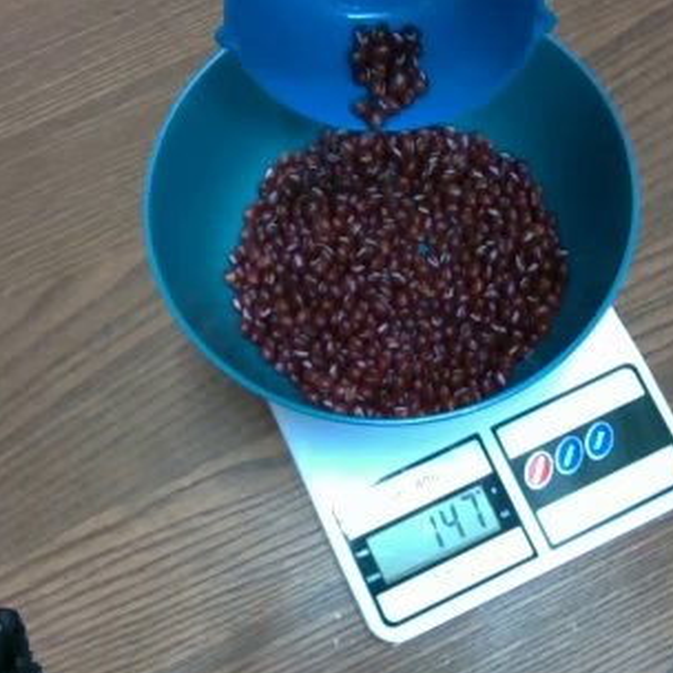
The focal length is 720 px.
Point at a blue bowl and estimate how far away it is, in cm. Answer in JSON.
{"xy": [547, 120], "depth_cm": 27.7}
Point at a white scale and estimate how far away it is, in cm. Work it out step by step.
Position in the image: (463, 503)
Edges: (326, 530), (651, 382)
Apparent size = √((651 - 326)² + (530 - 382)²) = 357 px
Real size ≈ 15.0 cm
Distance from the camera = focal length · real size / apparent size = 720 · 15.0 / 357 = 30.3 cm
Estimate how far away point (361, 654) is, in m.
0.297
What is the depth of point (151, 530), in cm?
31.4
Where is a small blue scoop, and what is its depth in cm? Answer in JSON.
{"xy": [286, 34], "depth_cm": 26.3}
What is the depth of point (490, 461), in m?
0.299
